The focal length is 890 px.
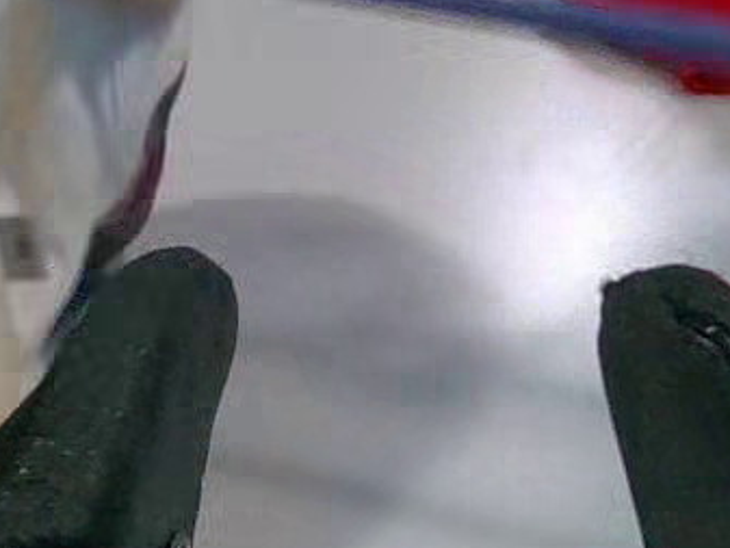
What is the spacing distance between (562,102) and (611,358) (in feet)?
0.898

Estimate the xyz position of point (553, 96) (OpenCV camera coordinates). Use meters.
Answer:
(0.078, -0.074, 0.362)

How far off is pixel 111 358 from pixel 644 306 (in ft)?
0.175

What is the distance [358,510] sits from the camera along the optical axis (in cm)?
23.1

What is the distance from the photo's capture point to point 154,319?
0.078 m

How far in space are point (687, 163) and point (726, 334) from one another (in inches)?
10.25

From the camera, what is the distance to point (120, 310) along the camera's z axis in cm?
7.8

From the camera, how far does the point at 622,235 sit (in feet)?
0.975

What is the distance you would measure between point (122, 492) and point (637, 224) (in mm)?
263

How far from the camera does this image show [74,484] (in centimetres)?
6.1

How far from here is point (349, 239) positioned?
316mm

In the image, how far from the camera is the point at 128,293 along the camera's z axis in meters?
0.081

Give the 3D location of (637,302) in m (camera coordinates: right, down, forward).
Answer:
(0.029, 0.003, 0.093)

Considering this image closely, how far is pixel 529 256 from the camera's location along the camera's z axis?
296 millimetres

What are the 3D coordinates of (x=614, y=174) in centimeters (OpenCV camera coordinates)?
(9.1, -3.7, 32.0)

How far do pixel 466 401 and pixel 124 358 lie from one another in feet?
0.629

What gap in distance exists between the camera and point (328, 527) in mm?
228
